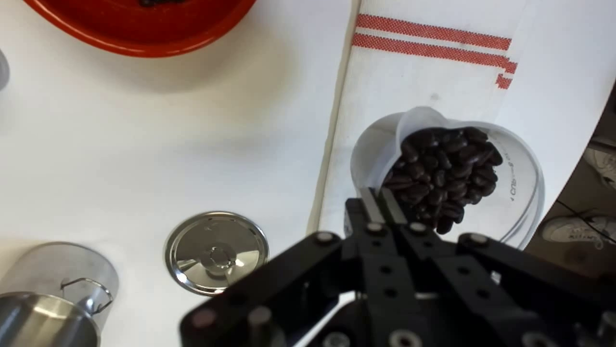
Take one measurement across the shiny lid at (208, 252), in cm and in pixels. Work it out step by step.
Real size ≈ 9.1 cm
Endpoints: (173, 277), (252, 222)
Size in the image = sqrt((252 - 173)^2 + (277 - 222)^2) = 96 px
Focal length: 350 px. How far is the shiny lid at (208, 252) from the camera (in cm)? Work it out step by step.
Distance = focal length * real size / size in the image = 350 * 9.1 / 96 = 33.2 cm
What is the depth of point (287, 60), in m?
0.29
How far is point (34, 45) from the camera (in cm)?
25.0
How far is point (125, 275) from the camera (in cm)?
32.9
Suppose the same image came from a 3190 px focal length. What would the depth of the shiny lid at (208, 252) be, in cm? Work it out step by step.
Distance = focal length * real size / size in the image = 3190 * 9.1 / 96 = 302.4 cm
